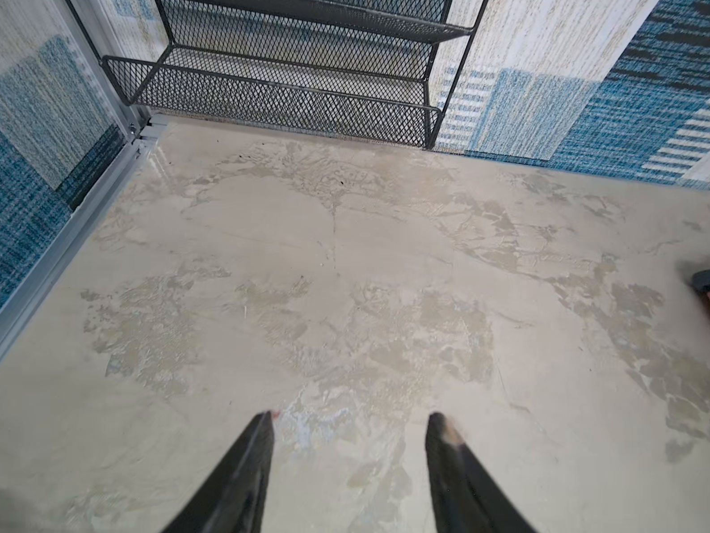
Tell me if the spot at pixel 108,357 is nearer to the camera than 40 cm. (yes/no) yes
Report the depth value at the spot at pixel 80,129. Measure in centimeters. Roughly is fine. That's 38 cm.
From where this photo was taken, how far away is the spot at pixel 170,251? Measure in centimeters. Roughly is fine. Close to 31 cm.
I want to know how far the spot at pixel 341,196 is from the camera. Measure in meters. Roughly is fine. 0.38 m from the camera.
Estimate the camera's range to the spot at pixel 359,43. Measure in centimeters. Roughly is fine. It's 36 cm away.
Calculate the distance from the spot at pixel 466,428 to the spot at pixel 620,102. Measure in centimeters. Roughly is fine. Roughly 44 cm.
